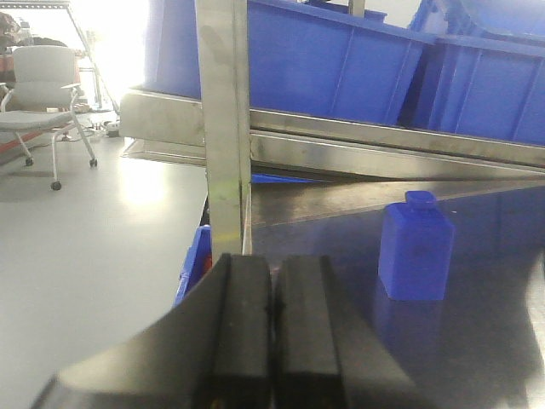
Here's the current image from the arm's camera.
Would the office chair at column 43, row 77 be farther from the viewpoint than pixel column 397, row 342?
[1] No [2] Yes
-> 2
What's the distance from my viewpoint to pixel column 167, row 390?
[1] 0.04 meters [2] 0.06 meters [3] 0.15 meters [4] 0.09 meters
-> 2
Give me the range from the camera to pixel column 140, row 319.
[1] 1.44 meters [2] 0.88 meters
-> 1
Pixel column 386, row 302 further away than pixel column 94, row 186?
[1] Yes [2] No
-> 2
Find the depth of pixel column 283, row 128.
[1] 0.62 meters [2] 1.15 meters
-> 1
